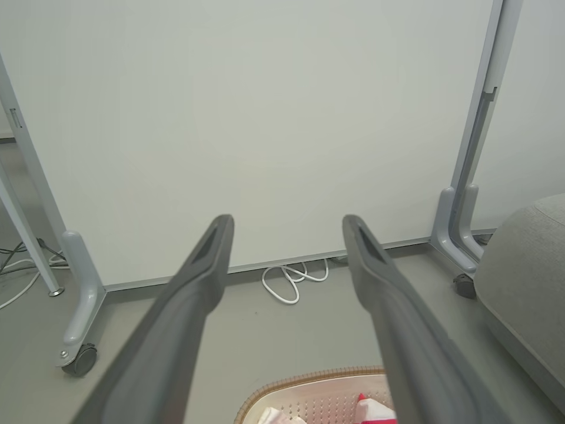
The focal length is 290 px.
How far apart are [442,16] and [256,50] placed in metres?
0.402

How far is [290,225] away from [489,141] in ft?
1.922

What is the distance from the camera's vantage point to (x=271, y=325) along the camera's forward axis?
2.359 feet

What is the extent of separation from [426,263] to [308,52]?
69.8 centimetres

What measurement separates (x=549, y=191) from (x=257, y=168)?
0.941 meters

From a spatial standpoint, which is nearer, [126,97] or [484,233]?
[126,97]

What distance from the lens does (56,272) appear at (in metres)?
0.936

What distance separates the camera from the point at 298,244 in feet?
2.601

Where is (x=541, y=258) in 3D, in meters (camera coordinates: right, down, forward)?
(0.433, 0.078, 0.452)

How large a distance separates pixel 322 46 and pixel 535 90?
0.588m

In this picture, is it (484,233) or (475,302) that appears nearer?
(475,302)

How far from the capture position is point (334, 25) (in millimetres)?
550

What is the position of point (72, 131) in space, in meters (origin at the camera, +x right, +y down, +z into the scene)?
(-0.410, -0.158, 0.567)

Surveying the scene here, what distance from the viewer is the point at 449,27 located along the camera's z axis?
58.3cm

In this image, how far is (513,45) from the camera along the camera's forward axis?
62.1 centimetres

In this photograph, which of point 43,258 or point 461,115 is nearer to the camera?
point 461,115

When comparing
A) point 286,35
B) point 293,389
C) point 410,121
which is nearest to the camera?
point 293,389

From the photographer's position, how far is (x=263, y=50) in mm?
552

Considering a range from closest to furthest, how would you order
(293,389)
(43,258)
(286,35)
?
(293,389)
(286,35)
(43,258)

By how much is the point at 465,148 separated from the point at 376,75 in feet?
1.111

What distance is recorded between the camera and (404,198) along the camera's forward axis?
78.2cm

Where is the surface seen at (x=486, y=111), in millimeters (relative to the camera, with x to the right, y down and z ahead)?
(522, -257, 694)

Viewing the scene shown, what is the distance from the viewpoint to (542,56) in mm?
643
